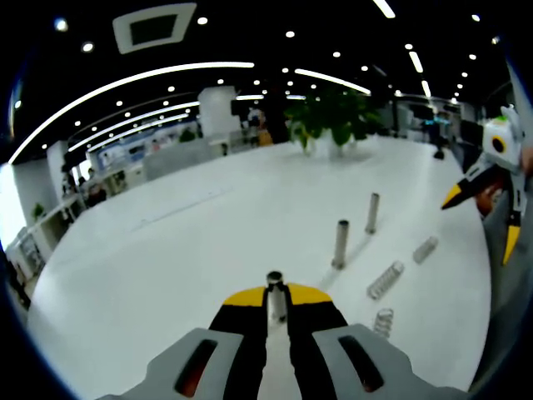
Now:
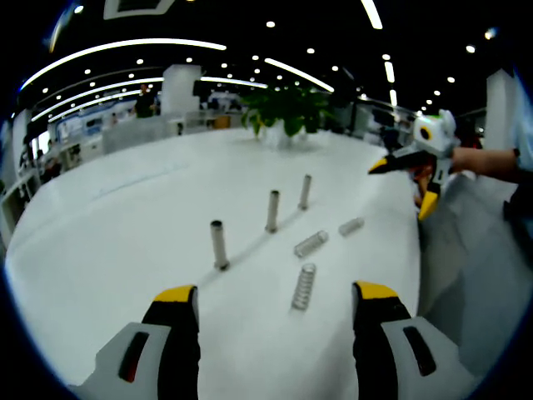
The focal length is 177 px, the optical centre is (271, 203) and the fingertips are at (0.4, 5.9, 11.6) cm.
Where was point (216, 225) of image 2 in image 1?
[276, 277]
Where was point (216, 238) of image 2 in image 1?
[274, 291]
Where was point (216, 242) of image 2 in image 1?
[274, 295]
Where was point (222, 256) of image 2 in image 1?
[281, 308]
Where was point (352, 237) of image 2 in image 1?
[427, 262]
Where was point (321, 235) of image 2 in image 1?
[397, 267]
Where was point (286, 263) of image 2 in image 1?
[360, 308]
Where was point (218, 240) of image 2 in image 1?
[277, 293]
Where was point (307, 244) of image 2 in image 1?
[382, 281]
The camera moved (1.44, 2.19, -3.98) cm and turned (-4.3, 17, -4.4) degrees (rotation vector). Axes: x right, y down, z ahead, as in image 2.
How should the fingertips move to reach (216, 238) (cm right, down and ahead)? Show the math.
Same point in image 1: (274, 291)
Lens distortion: too large to triangulate
Depth ≈ 15.0 cm
Right of the camera ≈ -4.9 cm
Down from the camera ≈ 3.1 cm
Offset = (right, down, depth) − fingertips = (-4.9, 3.1, 15.0) − (0.4, 5.9, 11.6) = (-5.3, -2.8, 3.4) cm
Between the fingers? no
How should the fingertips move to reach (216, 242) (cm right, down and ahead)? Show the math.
Same point in image 1: (274, 295)
Lens distortion: too large to triangulate
Depth ≈ 15.3 cm
Right of the camera ≈ -5.1 cm
Down from the camera ≈ 3.6 cm
Offset = (right, down, depth) − fingertips = (-5.1, 3.6, 15.3) − (0.4, 5.9, 11.6) = (-5.5, -2.3, 3.7) cm
Between the fingers? no
